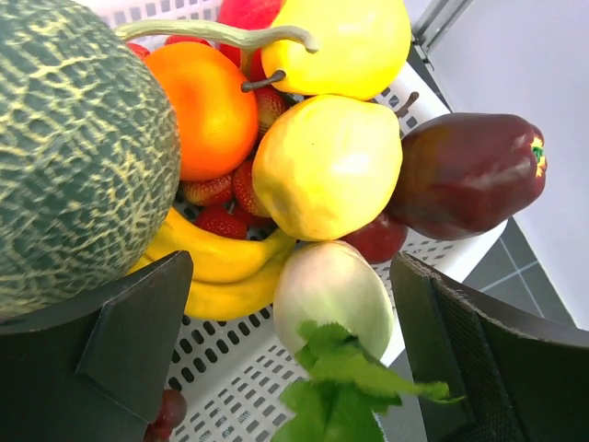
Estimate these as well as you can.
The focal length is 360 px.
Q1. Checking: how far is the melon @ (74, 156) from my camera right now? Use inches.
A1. Maybe 3.8 inches.

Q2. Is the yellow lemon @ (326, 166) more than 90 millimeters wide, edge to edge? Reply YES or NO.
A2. NO

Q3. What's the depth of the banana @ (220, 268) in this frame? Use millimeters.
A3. About 200 millimeters from the camera.

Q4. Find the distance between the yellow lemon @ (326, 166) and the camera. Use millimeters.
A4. It's 168 millimeters away.

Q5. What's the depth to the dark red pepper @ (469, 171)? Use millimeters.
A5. Close to 185 millimeters.

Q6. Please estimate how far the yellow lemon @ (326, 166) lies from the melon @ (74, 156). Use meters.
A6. Straight line: 0.103 meters.

